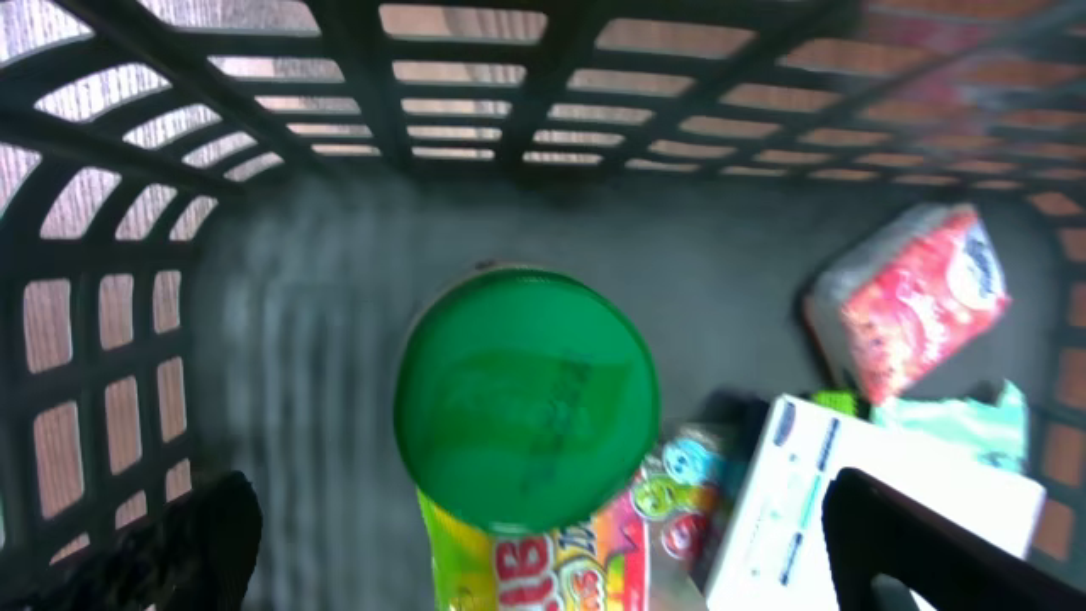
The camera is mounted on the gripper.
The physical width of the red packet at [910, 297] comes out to 0.058 m.
